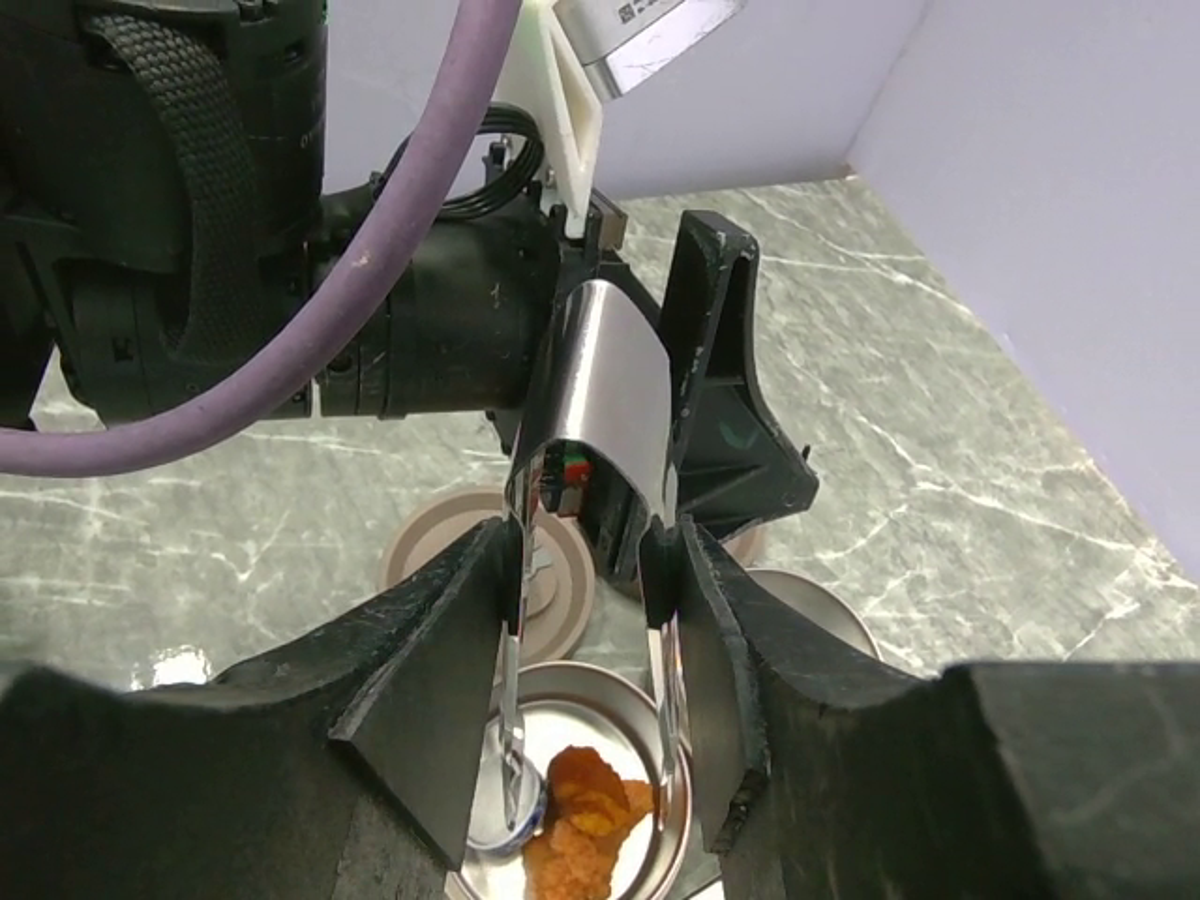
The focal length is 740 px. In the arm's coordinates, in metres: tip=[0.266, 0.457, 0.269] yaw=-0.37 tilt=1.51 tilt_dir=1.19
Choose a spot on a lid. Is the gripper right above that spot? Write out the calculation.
Lid: pixel (555, 617)
Where the gripper would land: (587, 537)
Offset right in the image ≈ 0.016 m (as if seen from straight overhead; perspective puts the point's pixel left of the landing spot)
Offset up in the image ≈ 0.085 m (as if seen from straight overhead; perspective puts the point's pixel below the landing spot)
Image right, in the arm's axes = (cos(yaw), sin(yaw)) = (cos(-0.37), sin(-0.37)) = (0.932, -0.362)
Image up, in the arm's axes = (-sin(yaw), cos(yaw)) = (0.362, 0.932)
Move = offset right × image right + offset up × image up = 0.016 × (0.932, -0.362) + 0.085 × (0.362, 0.932) = (0.046, 0.073) m
New position = tip + move = (0.266, 0.457) + (0.046, 0.073) = (0.312, 0.530) m
Distance to move = √(0.046² + 0.073²) = 0.086 m
Lined up (within 0.02 m)? 0.086 ≥ 0.02, so no
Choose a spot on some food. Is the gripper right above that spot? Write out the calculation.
Food: pixel (593, 810)
Where the gripper would land: (587, 537)
Offset right in the image ≈ 0.033 m
Offset up in the image ≈ -0.016 m
Image right, in the arm's axes = (cos(yaw), sin(yaw)) = (cos(-0.37), sin(-0.37)) = (0.932, -0.362)
Image up, in the arm's axes = (-sin(yaw), cos(yaw)) = (0.362, 0.932)
Move = offset right × image right + offset up × image up = 0.033 × (0.932, -0.362) + (-0.016) × (0.362, 0.932) = (0.025, -0.027) m
New position = tip + move = (0.266, 0.457) + (0.025, -0.027) = (0.291, 0.430) m
Distance to move = √(0.025² + (-0.027)²) = 0.037 m
Lined up (within 0.02 m)? 0.037 ≥ 0.02, so no
